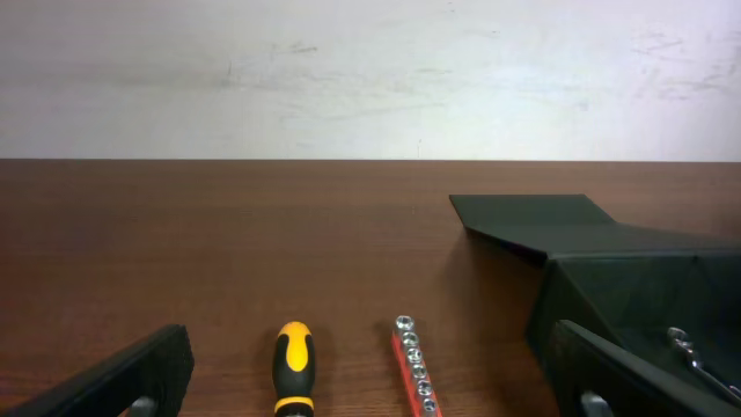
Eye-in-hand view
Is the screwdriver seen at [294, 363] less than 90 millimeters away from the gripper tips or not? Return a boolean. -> false
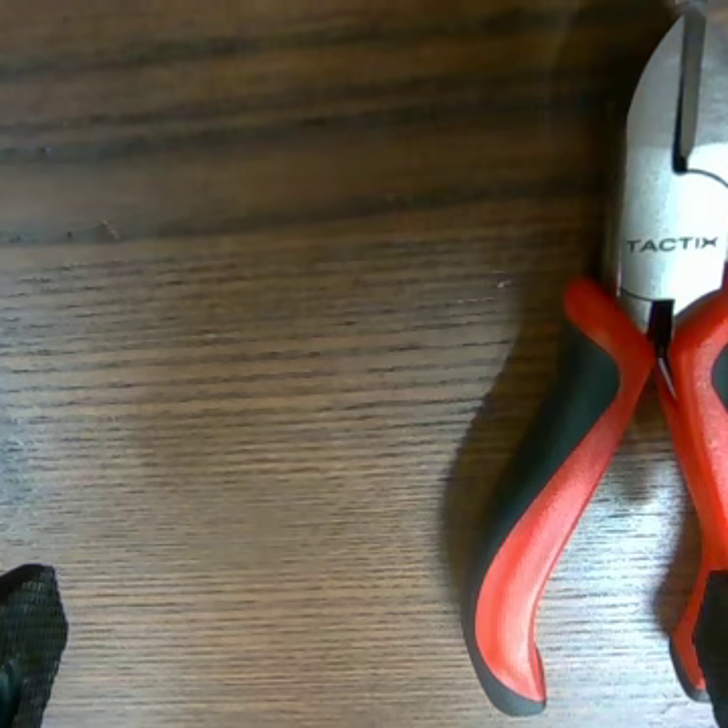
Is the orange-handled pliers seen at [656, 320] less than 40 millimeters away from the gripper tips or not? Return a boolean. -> false
